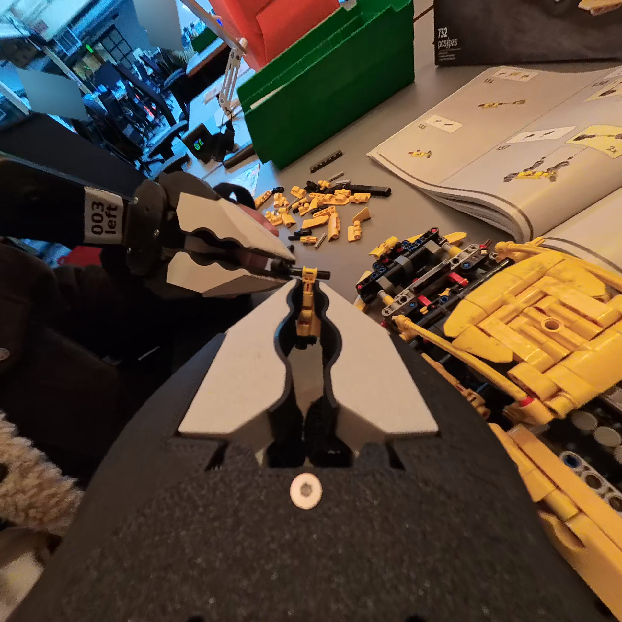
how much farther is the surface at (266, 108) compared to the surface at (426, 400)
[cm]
33 centimeters.

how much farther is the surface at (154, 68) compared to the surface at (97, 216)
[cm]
275 centimeters.

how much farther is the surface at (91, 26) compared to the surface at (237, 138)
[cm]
348 centimeters.

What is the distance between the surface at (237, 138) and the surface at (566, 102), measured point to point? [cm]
68 centimeters.

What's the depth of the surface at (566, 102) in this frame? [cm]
25 centimeters.

